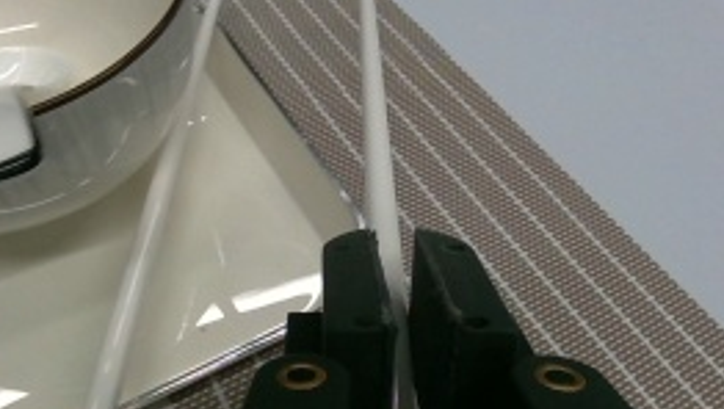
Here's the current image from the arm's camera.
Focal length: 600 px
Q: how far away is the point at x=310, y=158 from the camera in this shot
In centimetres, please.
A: 18.2 cm
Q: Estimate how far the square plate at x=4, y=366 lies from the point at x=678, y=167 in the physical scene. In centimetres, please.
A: 23.0 cm
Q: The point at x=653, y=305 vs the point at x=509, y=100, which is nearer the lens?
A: The point at x=653, y=305
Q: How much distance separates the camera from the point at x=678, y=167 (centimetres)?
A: 22.6 cm
